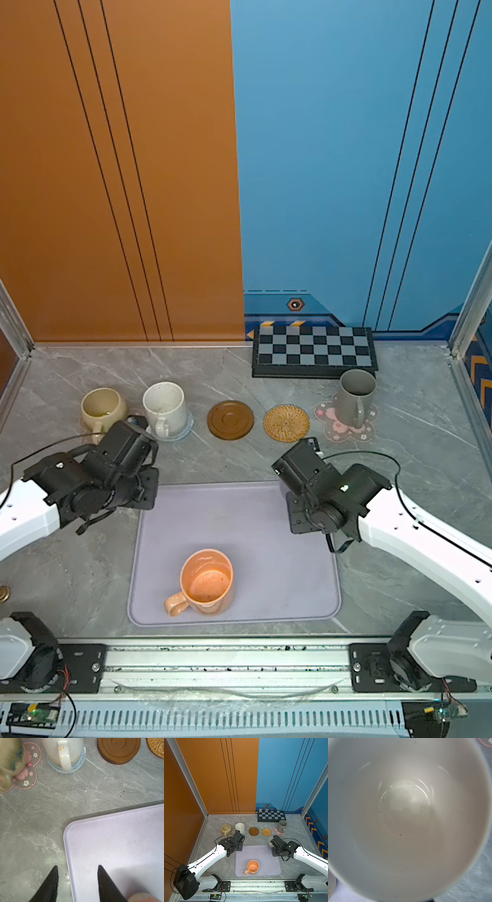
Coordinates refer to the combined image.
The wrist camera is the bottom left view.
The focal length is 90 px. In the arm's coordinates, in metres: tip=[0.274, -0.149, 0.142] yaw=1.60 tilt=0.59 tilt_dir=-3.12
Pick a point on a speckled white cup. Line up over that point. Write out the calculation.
Speckled white cup: at (63, 749)
Going straight down, the gripper lands at: (76, 848)
Offset right in the picture ~ -0.020 m
Offset up in the picture ~ 0.159 m
Picture right, in the arm's axes = (cos(yaw), sin(yaw)) = (cos(1.60), sin(1.60)) = (-0.029, 1.000)
Picture up, in the arm's axes = (-sin(yaw), cos(yaw)) = (-1.000, -0.029)
Move = offset right * picture right + offset up * picture up = -0.020 * (-0.029, 1.000) + 0.159 * (-1.000, -0.029) = (-0.158, -0.025) m
Target = tip + move = (0.274, -0.149) + (-0.158, -0.025) = (0.116, -0.174) m
Length of the move = sqrt((-0.158)**2 + (-0.025)**2) = 0.160 m
Lined up already (within 0.02 m)? 0.160 >= 0.02, so no
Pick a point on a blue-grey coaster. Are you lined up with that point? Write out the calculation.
Blue-grey coaster: at (77, 764)
Going straight down, the gripper lands at: (76, 848)
Offset right in the picture ~ 0.004 m
Offset up in the picture ~ 0.195 m
Picture right, in the arm's axes = (cos(yaw), sin(yaw)) = (cos(1.60), sin(1.60)) = (-0.029, 1.000)
Picture up, in the arm's axes = (-sin(yaw), cos(yaw)) = (-1.000, -0.029)
Move = offset right * picture right + offset up * picture up = 0.004 * (-0.029, 1.000) + 0.195 * (-1.000, -0.029) = (-0.195, -0.002) m
Target = tip + move = (0.274, -0.149) + (-0.195, -0.002) = (0.079, -0.151) m
Length of the move = sqrt((-0.195)**2 + (-0.002)**2) = 0.195 m
Lined up (within 0.02 m)? 0.195 >= 0.02, so no
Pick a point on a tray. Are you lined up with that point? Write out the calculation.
Tray: at (134, 844)
Going straight down, the gripper lands at: (76, 848)
Offset right in the picture ~ 0.139 m
Offset up in the picture ~ 0.006 m
Picture right, in the arm's axes = (cos(yaw), sin(yaw)) = (cos(1.60), sin(1.60)) = (-0.029, 1.000)
Picture up, in the arm's axes = (-sin(yaw), cos(yaw)) = (-1.000, -0.029)
Move = offset right * picture right + offset up * picture up = 0.139 * (-0.029, 1.000) + 0.006 * (-1.000, -0.029) = (-0.010, 0.139) m
Target = tip + move = (0.274, -0.149) + (-0.010, 0.139) = (0.264, -0.010) m
Length of the move = sqrt((-0.010)**2 + 0.139**2) = 0.139 m
Lined up (within 0.02 m)? 0.139 >= 0.02, so no
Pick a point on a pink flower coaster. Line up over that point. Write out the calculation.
Pink flower coaster: at (29, 772)
Going straight down, the gripper lands at: (76, 848)
Offset right in the picture ~ -0.122 m
Offset up in the picture ~ 0.180 m
Picture right, in the arm's axes = (cos(yaw), sin(yaw)) = (cos(1.60), sin(1.60)) = (-0.029, 1.000)
Picture up, in the arm's axes = (-sin(yaw), cos(yaw)) = (-1.000, -0.029)
Move = offset right * picture right + offset up * picture up = -0.122 * (-0.029, 1.000) + 0.180 * (-1.000, -0.029) = (-0.176, -0.127) m
Target = tip + move = (0.274, -0.149) + (-0.176, -0.127) = (0.098, -0.276) m
Length of the move = sqrt((-0.176)**2 + (-0.127)**2) = 0.217 m
Lined up already (within 0.02 m)? 0.217 >= 0.02, so no
